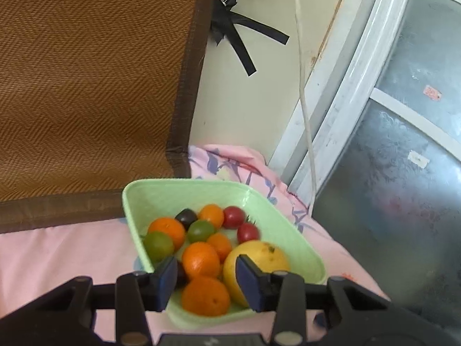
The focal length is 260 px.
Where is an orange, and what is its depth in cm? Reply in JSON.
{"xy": [205, 296], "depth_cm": 18.4}
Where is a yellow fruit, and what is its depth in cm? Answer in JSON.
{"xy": [266, 255], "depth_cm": 21.9}
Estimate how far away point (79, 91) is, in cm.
25.4
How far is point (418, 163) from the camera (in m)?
0.339
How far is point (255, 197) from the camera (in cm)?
33.3
